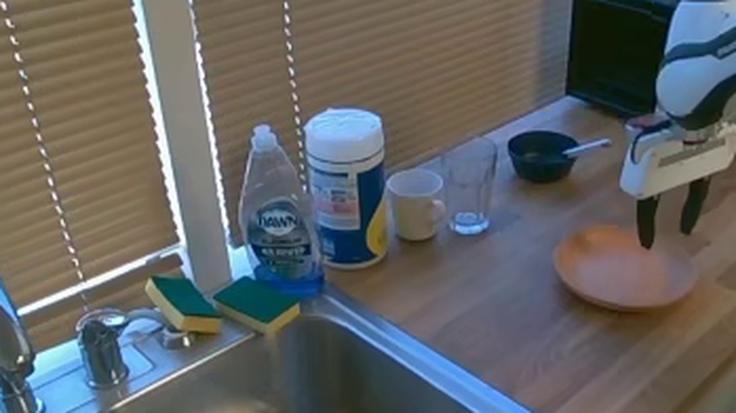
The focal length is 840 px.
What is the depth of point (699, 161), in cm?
113.8
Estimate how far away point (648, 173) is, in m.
1.085
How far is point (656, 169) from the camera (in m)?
1.092
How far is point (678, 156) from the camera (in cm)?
111.1
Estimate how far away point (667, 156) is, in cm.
109.8
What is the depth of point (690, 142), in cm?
109.6
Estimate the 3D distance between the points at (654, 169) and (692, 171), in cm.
8.2
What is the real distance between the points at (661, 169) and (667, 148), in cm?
2.9
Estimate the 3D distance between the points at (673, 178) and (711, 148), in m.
0.075
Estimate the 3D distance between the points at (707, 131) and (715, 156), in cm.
9.1
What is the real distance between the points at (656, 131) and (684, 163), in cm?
7.2
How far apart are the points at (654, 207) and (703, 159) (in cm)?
9.4
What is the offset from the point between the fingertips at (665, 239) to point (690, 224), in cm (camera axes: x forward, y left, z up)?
0.8, -3.9, 2.1
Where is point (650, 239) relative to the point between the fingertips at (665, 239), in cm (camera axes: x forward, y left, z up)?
-4.1, 3.2, 0.1
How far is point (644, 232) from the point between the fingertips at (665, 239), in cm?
5.7
